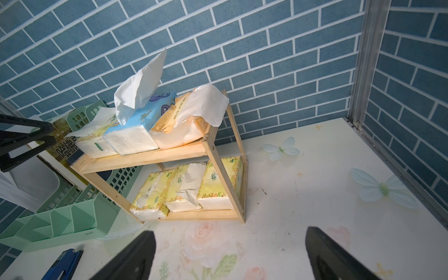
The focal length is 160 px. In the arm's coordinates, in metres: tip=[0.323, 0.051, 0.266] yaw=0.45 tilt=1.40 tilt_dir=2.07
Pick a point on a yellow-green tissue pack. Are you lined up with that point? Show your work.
Yellow-green tissue pack: at (184, 188)
Where the gripper would land if lowered vertically: below the image
Error right in the image: about -0.175 m
Error up in the image: about 0.215 m
Image right, in the arm's axes = (cos(yaw), sin(yaw)) = (cos(0.45), sin(0.45)) = (0.900, 0.435)
Image up, in the arm's axes = (-sin(yaw), cos(yaw)) = (-0.435, 0.900)
Move = error right * image right + error up * image up = -0.175 * (0.900, 0.435) + 0.215 * (-0.435, 0.900) = (-0.251, 0.117) m
Target = tip + move = (0.323, 0.051) + (-0.251, 0.117) = (0.072, 0.168) m
Distance to move = sqrt((-0.251)^2 + 0.117^2) = 0.277 m
Lined up (within 0.02 m)? 0.277 >= 0.02, so no
